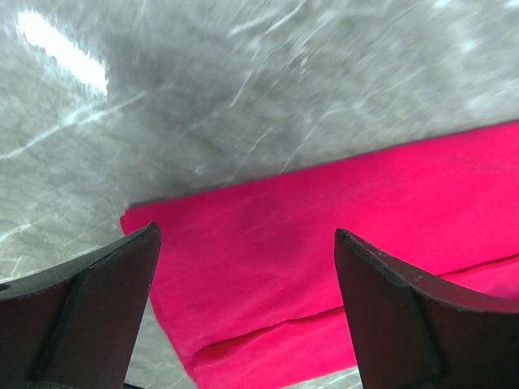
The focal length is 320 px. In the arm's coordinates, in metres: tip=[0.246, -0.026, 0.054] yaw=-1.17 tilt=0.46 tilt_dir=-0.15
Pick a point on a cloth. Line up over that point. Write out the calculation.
Cloth: pixel (247, 304)
Where the gripper would land: (229, 191)
Gap right in the picture ≈ 0.008 m
Gap up in the picture ≈ -0.090 m
Picture right, in the arm's axes = (cos(yaw), sin(yaw)) = (cos(-1.17), sin(-1.17)) = (0.390, -0.921)
Picture up, in the arm's axes = (-sin(yaw), cos(yaw)) = (0.921, 0.390)
Move = gap right · picture right + gap up · picture up = 0.008 · (0.390, -0.921) + (-0.090) · (0.921, 0.390) = (-0.080, -0.042) m
New position = tip + move = (0.246, -0.026) + (-0.080, -0.042) = (0.166, -0.068) m
Length of the move = √((-0.080)² + (-0.042)²) = 0.090 m
Lined up before moving (within 0.02 m)? 0.090 ≥ 0.02, so no
